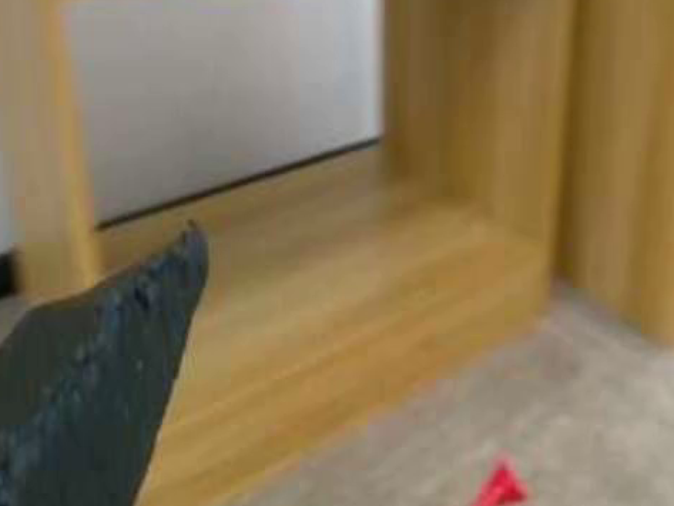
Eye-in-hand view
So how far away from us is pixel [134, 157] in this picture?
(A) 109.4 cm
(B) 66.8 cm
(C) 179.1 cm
(A) 109.4 cm
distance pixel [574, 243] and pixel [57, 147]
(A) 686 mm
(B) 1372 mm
(A) 686 mm
